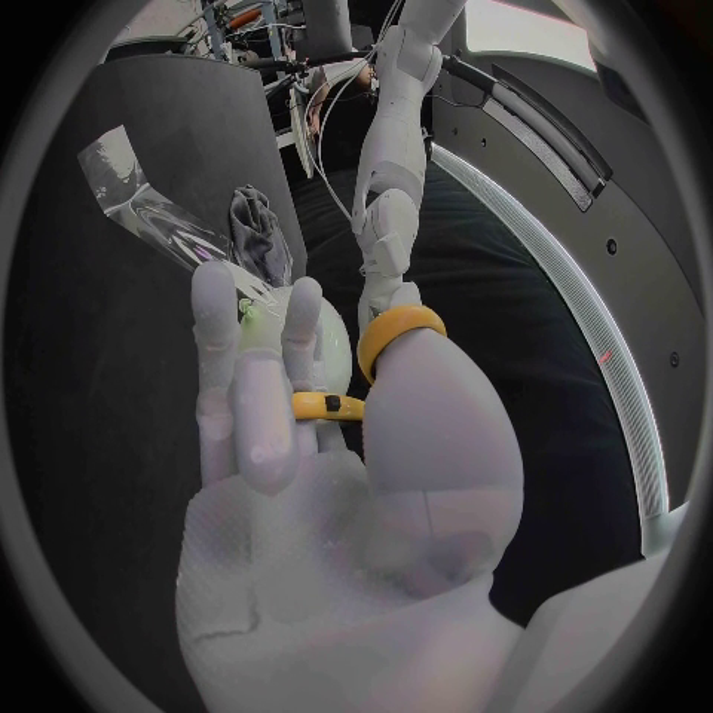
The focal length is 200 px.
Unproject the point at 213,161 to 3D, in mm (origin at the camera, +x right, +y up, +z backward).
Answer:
(-207, 233, -205)

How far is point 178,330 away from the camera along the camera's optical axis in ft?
0.543

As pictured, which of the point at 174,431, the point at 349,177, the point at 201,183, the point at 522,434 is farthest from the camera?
the point at 349,177

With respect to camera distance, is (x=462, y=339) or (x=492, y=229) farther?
(x=492, y=229)

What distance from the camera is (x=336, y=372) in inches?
9.69

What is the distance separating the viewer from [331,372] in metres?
0.240

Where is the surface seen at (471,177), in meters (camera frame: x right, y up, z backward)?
(1.288, 1.531, -1.615)

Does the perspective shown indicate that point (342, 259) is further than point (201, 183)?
Yes

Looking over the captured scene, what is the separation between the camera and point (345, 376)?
262 millimetres

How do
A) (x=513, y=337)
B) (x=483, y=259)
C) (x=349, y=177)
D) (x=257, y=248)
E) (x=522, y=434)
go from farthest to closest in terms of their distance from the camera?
1. (x=349, y=177)
2. (x=483, y=259)
3. (x=513, y=337)
4. (x=522, y=434)
5. (x=257, y=248)

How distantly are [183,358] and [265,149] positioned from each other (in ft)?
1.592

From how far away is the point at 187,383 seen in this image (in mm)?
172

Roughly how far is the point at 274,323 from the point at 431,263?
1247 millimetres

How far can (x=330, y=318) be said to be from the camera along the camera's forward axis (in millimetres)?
252

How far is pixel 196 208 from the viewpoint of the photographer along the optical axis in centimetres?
18.4

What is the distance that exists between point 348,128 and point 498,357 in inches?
102.09

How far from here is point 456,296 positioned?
1053 millimetres

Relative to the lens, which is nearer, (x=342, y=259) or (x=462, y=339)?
(x=462, y=339)

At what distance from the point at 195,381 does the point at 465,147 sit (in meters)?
2.689

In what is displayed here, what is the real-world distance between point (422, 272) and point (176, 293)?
1.233 metres

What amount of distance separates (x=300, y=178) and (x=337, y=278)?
1867 millimetres

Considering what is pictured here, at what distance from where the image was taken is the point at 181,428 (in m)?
0.153

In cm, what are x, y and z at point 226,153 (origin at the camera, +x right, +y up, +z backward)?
(-21.1, 27.3, -23.6)
